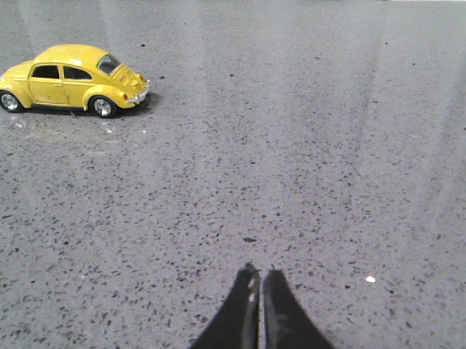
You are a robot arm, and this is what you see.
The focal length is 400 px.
[INFO] the yellow car seen at column 72, row 75 along-axis offset from the jaw tips: 192 millimetres
[INFO] the yellow car seen at column 72, row 75 left/right from fingers: left 128 millimetres
[INFO] Hand cam up/down from the tool axis for the yellow car seen at column 72, row 75: up
